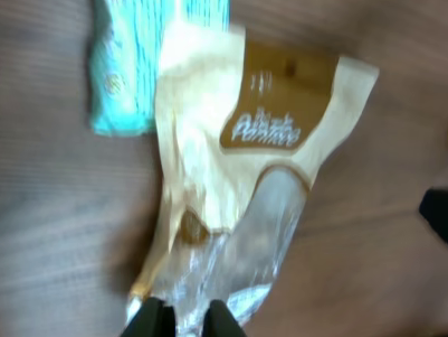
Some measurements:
(1) What do the fingertips have to move, sideways, up/down and forward/back, to reach the teal packet @ (134, 8) in centimeters? Number only. Count right and up and forward as positive.
Solution: -2.2, 7.3, 10.8
